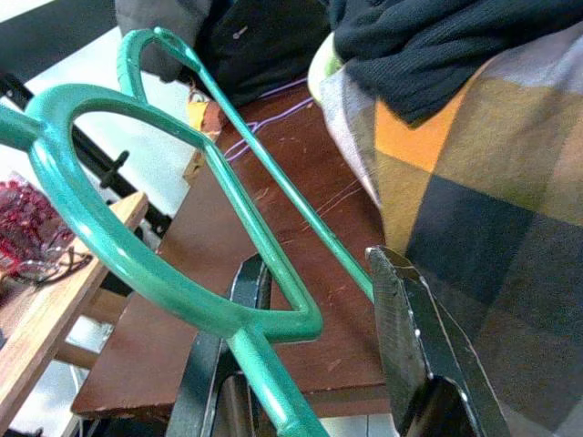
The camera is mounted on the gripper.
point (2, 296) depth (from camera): 24.1 inches.
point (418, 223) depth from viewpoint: 5.8 inches.
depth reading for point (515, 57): 4.8 inches.
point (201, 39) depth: 20.8 inches.
